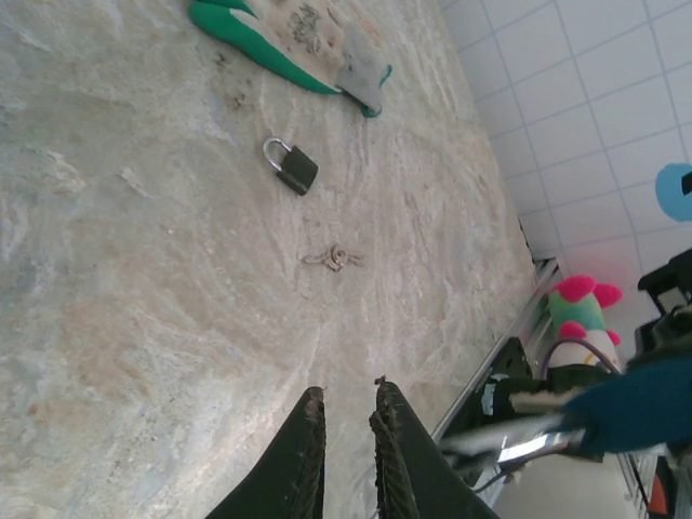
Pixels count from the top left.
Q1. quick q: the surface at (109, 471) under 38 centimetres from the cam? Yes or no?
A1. yes

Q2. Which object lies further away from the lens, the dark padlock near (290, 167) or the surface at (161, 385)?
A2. The dark padlock near (290, 167), by depth.

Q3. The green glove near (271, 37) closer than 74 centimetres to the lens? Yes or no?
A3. yes

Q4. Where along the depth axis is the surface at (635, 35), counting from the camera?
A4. Its depth is about 52.3 centimetres.

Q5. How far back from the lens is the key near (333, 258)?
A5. I'd estimate 37.2 centimetres.

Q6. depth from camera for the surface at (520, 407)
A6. Maybe 44.5 centimetres.

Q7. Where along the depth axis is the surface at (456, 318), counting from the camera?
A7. 48.7 centimetres from the camera.

